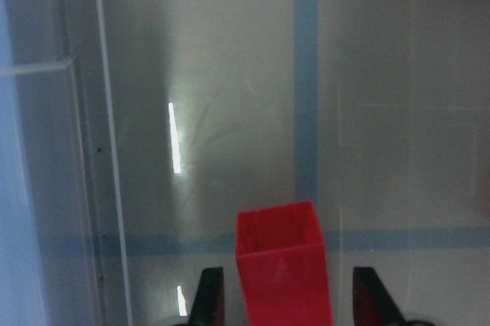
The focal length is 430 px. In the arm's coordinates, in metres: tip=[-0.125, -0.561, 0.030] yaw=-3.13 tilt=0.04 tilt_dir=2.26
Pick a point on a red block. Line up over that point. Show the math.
Red block: at (280, 280)
Going straight down, the gripper lands at: (287, 291)
Offset right in the picture ≈ -0.003 m
Offset up in the picture ≈ 0.008 m
Picture right, in the arm's axes = (cos(yaw), sin(yaw)) = (cos(-3.13), sin(-3.13)) = (-1.000, -0.012)
Picture up, in the arm's axes = (-sin(yaw), cos(yaw)) = (0.012, -1.000)
Move = offset right * picture right + offset up * picture up = -0.003 * (-1.000, -0.012) + 0.008 * (0.012, -1.000) = (0.003, -0.008) m
New position = tip + move = (-0.125, -0.561) + (0.003, -0.008) = (-0.122, -0.569) m
Distance to move = sqrt(0.003^2 + (-0.008)^2) = 0.009 m
Lined up already (within 0.02 m)? 0.009 < 0.02, so yes
